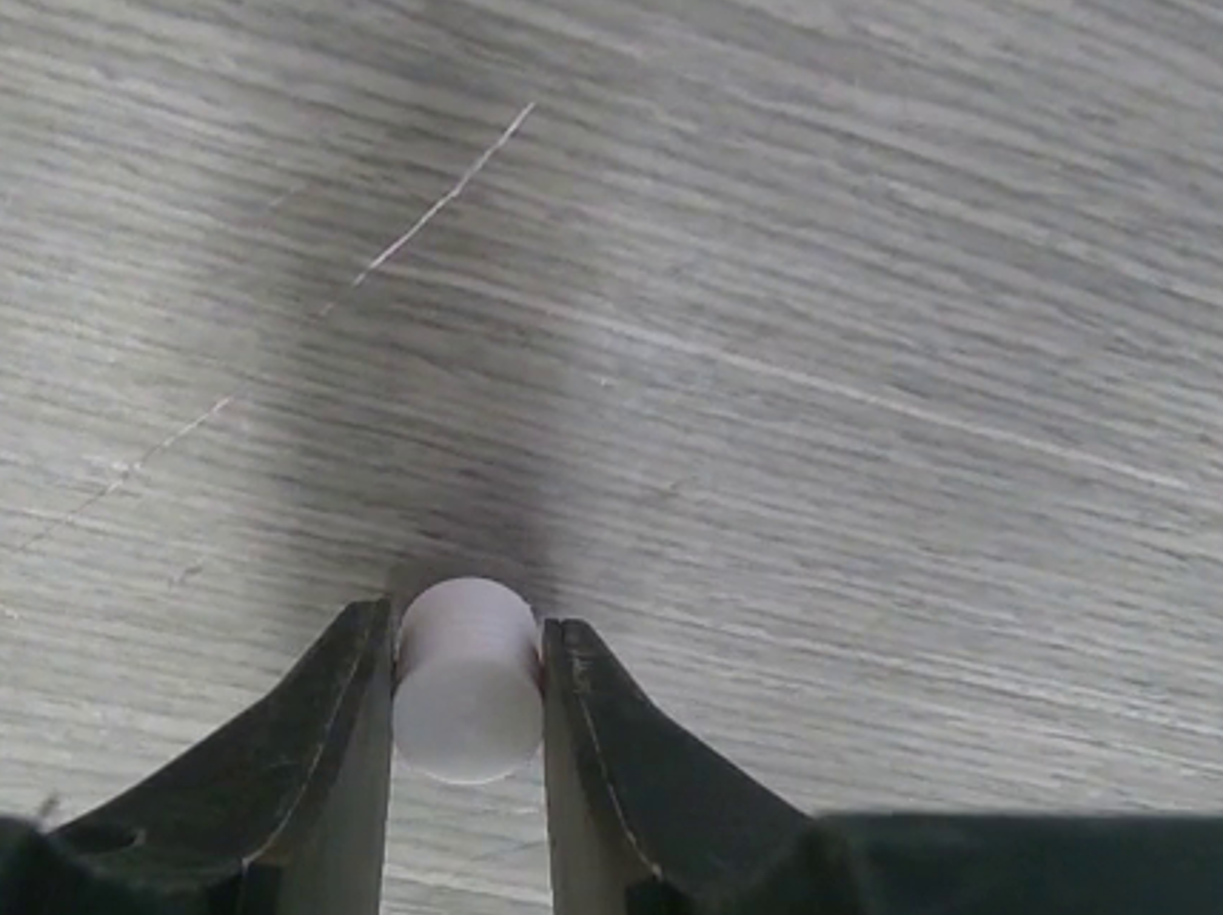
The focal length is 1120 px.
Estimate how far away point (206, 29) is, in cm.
12.8
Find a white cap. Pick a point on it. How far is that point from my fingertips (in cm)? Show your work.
Where the fingertips would meet: pixel (465, 647), depth ≈ 14.9 cm
White cap: pixel (466, 696), depth ≈ 13.8 cm
Forward = object depth - fingertip depth = 13.8 - 14.9 = -1.1 cm
Right of the fingertips ≈ 0.0 cm
Down from the fingertips ≈ 0.5 cm
Total distance = √(forward² + right² + down²) = √((-1.1)² + 0.0² + 0.5²) = 1.2 cm
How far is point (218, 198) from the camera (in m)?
0.134
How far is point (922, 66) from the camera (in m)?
0.139
